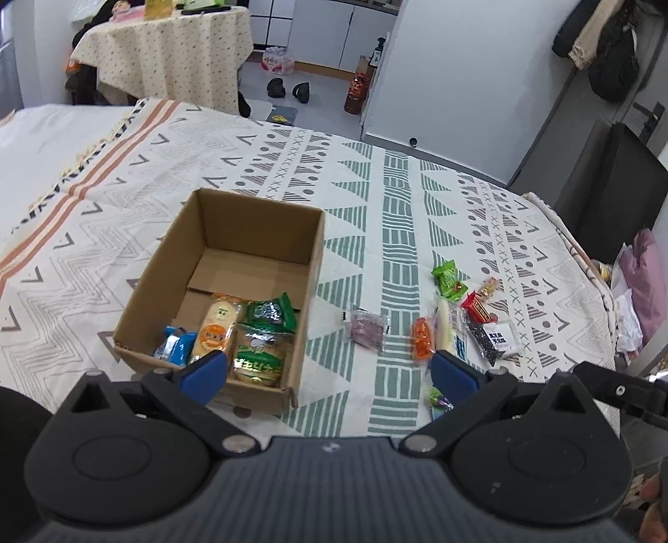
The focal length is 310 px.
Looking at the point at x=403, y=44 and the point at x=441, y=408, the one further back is the point at x=403, y=44.
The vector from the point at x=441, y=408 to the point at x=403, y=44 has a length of 153.1cm.
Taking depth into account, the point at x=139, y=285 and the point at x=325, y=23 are 272.3cm apart.
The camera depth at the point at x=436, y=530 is 3.6cm.
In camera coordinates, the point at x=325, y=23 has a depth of 193.7cm.
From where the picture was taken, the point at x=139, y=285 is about 23.8cm away.
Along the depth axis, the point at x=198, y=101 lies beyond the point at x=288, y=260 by 37.7cm.
